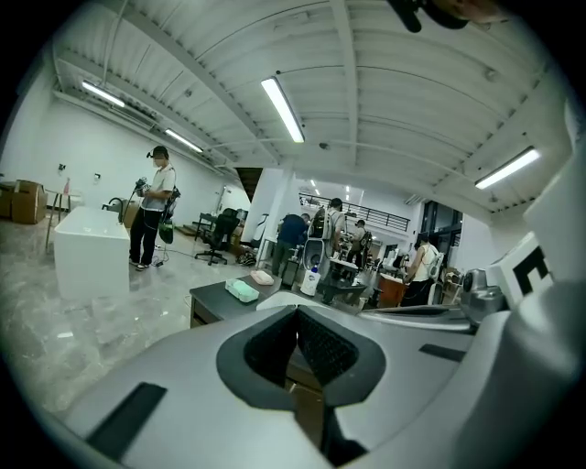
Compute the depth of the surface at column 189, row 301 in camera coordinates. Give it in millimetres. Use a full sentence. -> The range from the camera to the surface at column 189, row 301 is 1208 mm.
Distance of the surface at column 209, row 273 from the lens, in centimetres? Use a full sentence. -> The distance from the camera to the surface at column 209, row 273 is 203.1 cm.
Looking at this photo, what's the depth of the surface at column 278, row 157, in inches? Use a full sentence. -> From the viewpoint of this photo, the surface at column 278, row 157 is 127.8 in away.
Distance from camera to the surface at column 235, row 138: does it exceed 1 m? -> Yes.
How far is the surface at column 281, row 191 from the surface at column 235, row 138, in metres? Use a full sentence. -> The distance of the surface at column 281, row 191 from the surface at column 235, row 138 is about 1.817 m.
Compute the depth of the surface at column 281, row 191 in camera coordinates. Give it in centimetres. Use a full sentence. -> The distance from the camera to the surface at column 281, row 191 is 320.6 cm.
